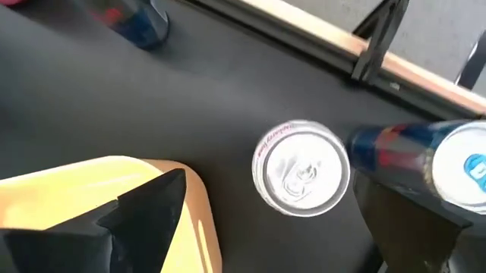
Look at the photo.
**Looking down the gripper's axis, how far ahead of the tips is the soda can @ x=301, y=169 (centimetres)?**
~3.8 centimetres.

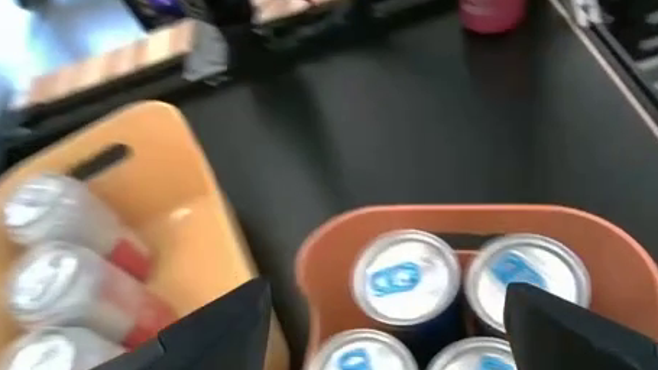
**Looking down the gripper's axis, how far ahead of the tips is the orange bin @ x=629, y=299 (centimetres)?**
~11.2 centimetres.

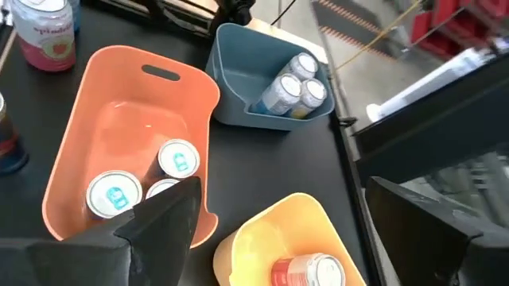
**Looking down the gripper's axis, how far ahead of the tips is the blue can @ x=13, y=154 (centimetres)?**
~18.9 centimetres.

